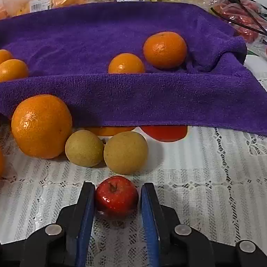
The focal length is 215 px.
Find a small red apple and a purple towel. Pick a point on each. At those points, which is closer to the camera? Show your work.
Small red apple: pixel (116, 198), depth ≈ 10.8 cm
Purple towel: pixel (79, 44), depth ≈ 25.2 cm
Comparison: 10.8 < 25.2
Closer to the camera: small red apple
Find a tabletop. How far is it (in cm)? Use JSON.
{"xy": [236, 194], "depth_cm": 12.0}
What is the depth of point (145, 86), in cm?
14.4
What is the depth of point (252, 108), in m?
0.142
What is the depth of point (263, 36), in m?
0.238
